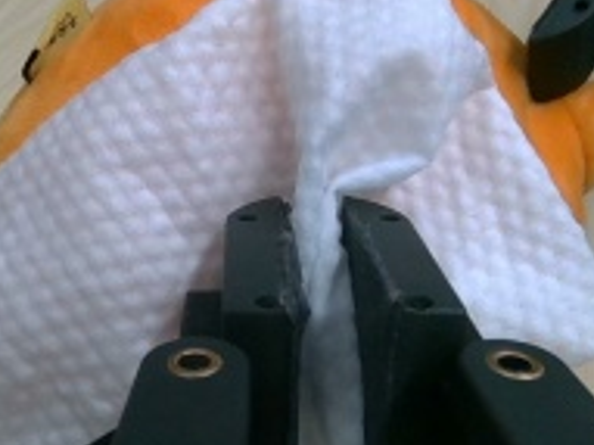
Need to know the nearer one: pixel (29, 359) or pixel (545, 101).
pixel (29, 359)
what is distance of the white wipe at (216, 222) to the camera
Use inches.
around 3.9 in
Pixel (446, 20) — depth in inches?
around 4.1 in
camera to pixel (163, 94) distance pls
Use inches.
around 3.9 in
